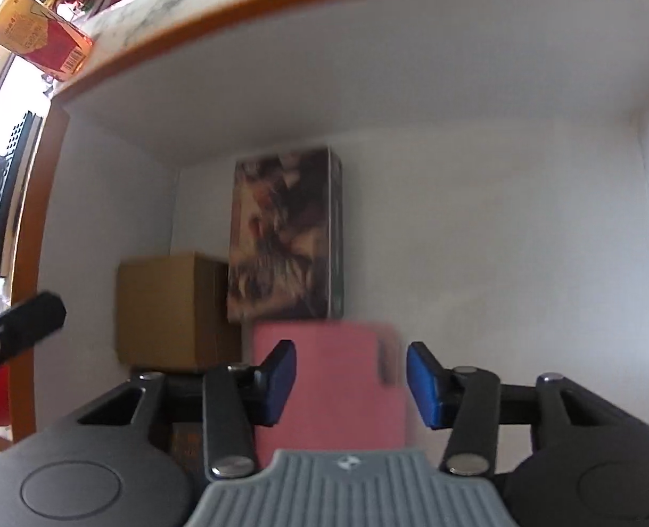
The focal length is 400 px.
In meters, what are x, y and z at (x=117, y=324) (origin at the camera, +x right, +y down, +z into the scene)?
(-0.117, 0.035, 0.202)

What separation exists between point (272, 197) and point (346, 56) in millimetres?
87

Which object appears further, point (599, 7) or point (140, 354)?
point (140, 354)

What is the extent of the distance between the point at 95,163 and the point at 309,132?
0.397 ft

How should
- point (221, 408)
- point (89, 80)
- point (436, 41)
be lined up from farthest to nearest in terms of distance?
point (89, 80)
point (436, 41)
point (221, 408)

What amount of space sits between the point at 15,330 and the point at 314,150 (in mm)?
163

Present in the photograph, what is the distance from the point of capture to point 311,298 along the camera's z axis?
0.187 meters

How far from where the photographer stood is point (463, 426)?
0.068m

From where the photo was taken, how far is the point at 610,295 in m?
0.155

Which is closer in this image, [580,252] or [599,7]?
[599,7]

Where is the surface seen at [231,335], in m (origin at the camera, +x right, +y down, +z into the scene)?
(-0.050, 0.038, 0.208)

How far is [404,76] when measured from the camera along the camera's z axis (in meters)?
0.146

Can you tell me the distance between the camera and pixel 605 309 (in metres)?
0.155

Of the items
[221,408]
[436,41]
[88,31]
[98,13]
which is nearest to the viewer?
[221,408]

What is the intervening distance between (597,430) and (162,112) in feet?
0.669

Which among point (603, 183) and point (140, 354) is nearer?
point (603, 183)

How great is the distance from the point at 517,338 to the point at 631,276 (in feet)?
0.220

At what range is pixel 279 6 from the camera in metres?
0.110

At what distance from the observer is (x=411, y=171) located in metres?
0.200

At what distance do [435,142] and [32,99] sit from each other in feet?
1.821

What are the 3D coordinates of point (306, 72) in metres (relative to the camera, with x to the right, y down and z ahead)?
(-0.008, -0.076, 0.146)

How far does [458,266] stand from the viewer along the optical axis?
7.33 inches

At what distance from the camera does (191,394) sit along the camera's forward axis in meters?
0.084
